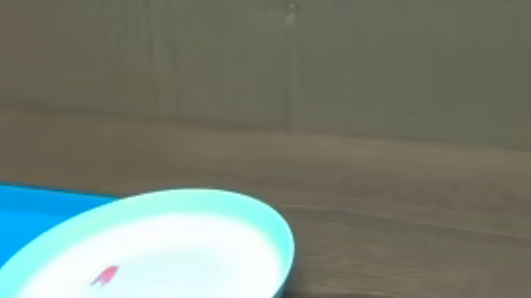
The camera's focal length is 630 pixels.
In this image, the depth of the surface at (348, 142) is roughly 62.9 centimeters.
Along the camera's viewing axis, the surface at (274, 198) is 52.9 centimeters out.
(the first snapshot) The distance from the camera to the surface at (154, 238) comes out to 45.1 centimeters.
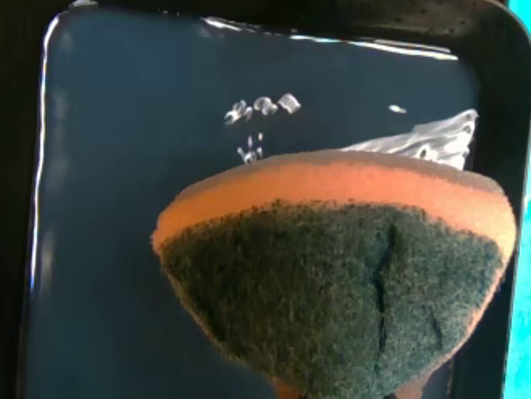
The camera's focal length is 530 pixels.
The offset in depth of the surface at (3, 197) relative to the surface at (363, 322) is 13.2 centimeters.
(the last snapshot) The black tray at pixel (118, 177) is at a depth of 21.4 centimeters.
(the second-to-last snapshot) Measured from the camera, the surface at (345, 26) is 60.0 centimeters away.
